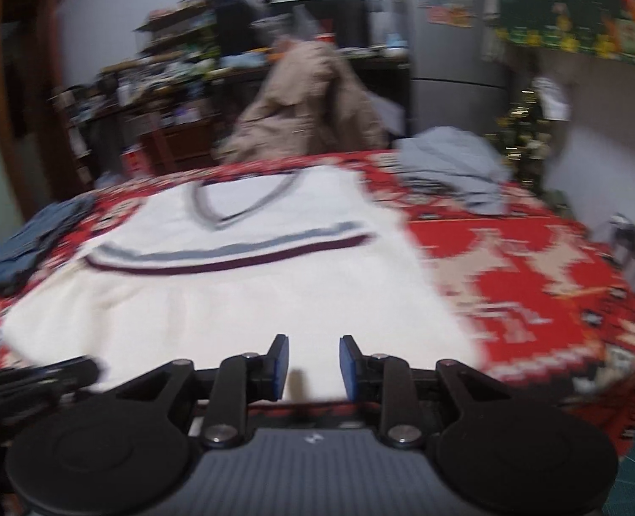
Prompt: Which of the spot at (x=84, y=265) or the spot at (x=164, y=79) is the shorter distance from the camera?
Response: The spot at (x=84, y=265)

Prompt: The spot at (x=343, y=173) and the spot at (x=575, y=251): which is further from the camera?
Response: The spot at (x=343, y=173)

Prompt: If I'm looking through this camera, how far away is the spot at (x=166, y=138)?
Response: Around 164.6 cm

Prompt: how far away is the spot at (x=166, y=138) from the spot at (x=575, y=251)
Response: Around 196.7 cm

